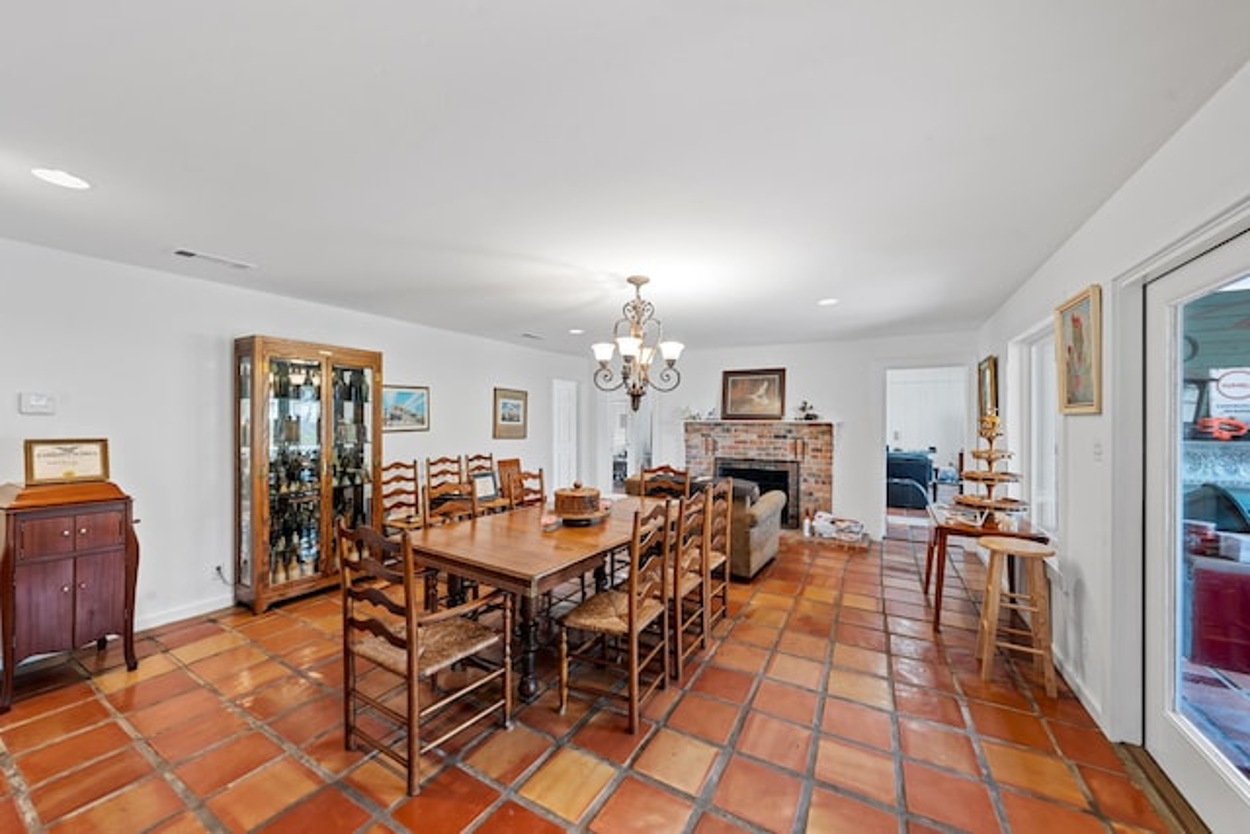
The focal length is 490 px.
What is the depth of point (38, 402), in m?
2.643
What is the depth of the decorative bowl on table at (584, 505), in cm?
292.2
